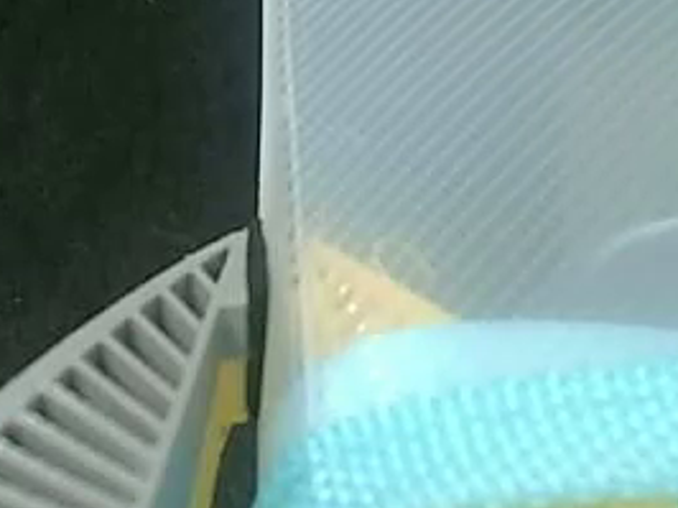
depth reading for the surface at x=449, y=496 - 86 mm
depth of the surface at x=544, y=442 - 87 mm
depth to the surface at x=202, y=95 - 252 mm
camera range to the surface at x=136, y=1 - 248 mm
3D dist the surface at x=98, y=47 to the surface at x=49, y=11 - 13 mm
